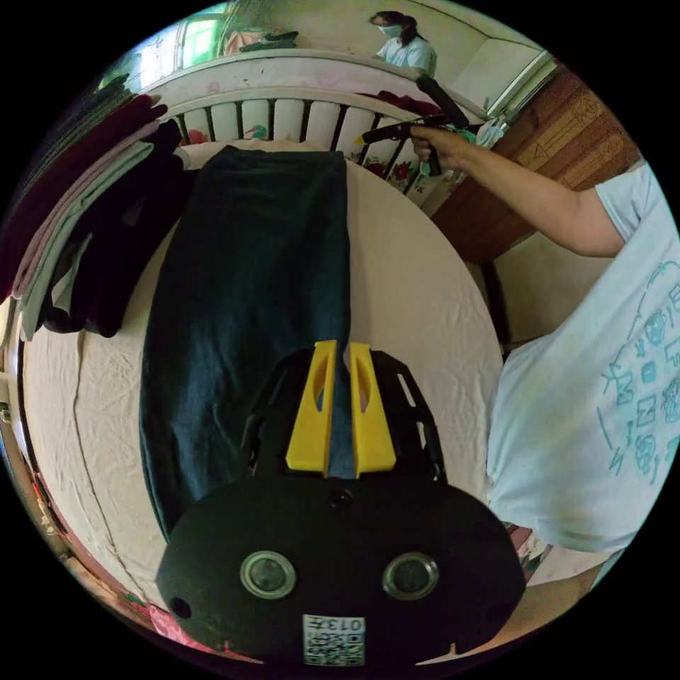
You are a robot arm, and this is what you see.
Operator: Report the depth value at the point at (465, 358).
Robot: Close to 28.2 centimeters.
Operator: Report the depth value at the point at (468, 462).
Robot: Close to 25.0 centimeters.
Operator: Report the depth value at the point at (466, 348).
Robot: Close to 28.6 centimeters.
